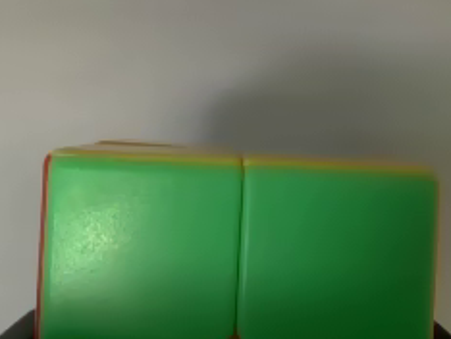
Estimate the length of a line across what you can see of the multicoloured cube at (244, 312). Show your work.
True size: about 4.9 cm
Endpoints: (39, 306), (430, 319)
Size in pixels = sqrt((430 - 39)^2 + (319 - 306)^2) = 391 px
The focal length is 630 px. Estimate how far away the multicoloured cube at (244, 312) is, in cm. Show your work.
Distance = focal length * true size / size in pixels = 630 * 4.9 / 391 = 7.9 cm
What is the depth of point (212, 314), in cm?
7.9
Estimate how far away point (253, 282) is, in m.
0.079
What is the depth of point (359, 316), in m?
0.079
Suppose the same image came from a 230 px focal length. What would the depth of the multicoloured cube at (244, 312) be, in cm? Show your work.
Distance = focal length * true size / size in pixels = 230 * 4.9 / 391 = 2.9 cm
